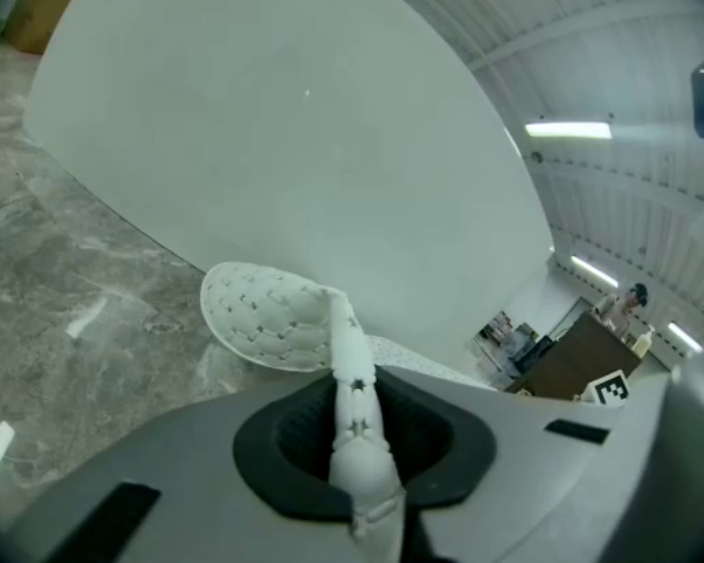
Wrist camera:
Q: Depth reading at pixel x=411, y=189? Tell me briefly.
A: Looking through the camera, pixel x=411, y=189 is about 30.8 cm away.
Q: Ranking pixel x=323, y=254 and pixel x=300, y=143 by distance from the camera, which comes out farther? Tell me briefly.
A: Out of pixel x=323, y=254 and pixel x=300, y=143, the one further from the camera is pixel x=323, y=254.
Q: Looking at this photo, what's the depth of pixel x=358, y=162? Tell me briefly.
A: Relative to the camera, pixel x=358, y=162 sits at a depth of 27.5 cm.
Q: Tell me how far it is between pixel x=358, y=162 and pixel x=460, y=333. Tell me briefly.
A: Measured in 3D, the distance from pixel x=358, y=162 to pixel x=460, y=333 is 51.2 cm.
Q: Estimate the camera's range to pixel x=363, y=284. Tell me briefly.
A: The distance between the lens and pixel x=363, y=284 is 39.0 cm.
Q: What's the distance to pixel x=460, y=333 from the camera position? Tell me briefly.
A: In camera coordinates, pixel x=460, y=333 has a depth of 53.5 cm.
Q: Compute the norm of the vector from pixel x=411, y=189 to pixel x=300, y=143. Tell me briefly.
A: Measured point to point, pixel x=411, y=189 and pixel x=300, y=143 are 18.5 cm apart.
